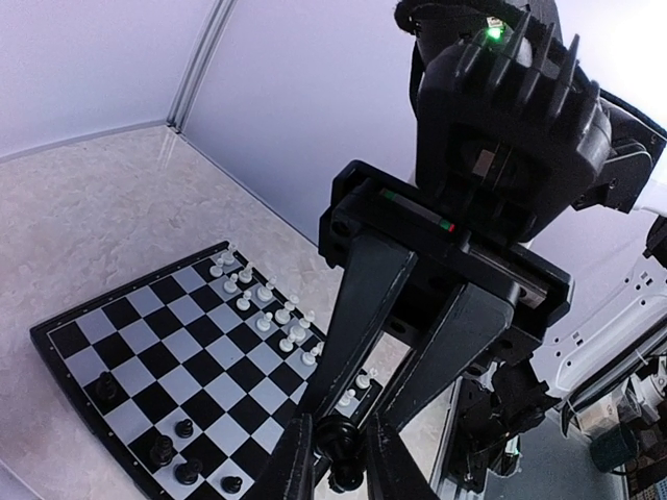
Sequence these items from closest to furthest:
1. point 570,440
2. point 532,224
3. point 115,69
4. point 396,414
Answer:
1. point 532,224
2. point 396,414
3. point 115,69
4. point 570,440

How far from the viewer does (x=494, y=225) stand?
0.086 m

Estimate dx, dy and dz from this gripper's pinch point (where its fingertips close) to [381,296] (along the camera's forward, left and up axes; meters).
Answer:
(0.017, -0.013, 0.037)

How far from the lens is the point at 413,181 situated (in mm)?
574

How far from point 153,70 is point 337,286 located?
0.514 metres

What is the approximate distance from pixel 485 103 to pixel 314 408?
0.306 feet

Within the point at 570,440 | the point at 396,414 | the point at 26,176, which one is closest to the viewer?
the point at 396,414

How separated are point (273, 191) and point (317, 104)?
0.626ft

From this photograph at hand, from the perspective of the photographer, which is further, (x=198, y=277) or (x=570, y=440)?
(x=570, y=440)

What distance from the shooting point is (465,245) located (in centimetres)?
11.7

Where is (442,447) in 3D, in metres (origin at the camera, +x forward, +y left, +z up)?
(0.423, -0.141, -0.259)

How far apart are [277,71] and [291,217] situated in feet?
0.910

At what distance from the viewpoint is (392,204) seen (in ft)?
0.411

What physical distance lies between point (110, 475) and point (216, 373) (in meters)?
0.145

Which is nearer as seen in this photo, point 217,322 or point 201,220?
point 217,322

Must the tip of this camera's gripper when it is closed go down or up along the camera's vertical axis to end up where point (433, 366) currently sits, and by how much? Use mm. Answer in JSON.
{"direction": "up", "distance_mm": 17}

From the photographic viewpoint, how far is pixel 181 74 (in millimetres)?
638

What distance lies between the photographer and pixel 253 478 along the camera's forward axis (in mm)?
274

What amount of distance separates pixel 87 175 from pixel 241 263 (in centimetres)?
26.9

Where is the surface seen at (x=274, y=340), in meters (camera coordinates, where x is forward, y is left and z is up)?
(0.404, 0.068, -0.101)

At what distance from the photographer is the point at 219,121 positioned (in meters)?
0.689

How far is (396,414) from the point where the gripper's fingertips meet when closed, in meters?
0.018

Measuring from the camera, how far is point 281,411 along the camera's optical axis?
1.116 ft

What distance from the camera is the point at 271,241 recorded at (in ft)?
1.846

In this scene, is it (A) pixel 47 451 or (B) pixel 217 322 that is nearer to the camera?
(A) pixel 47 451

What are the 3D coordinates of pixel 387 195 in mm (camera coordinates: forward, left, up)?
(128, -18, 19)

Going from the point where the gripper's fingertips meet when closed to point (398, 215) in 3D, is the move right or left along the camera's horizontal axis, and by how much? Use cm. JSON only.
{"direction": "right", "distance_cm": 2.0}
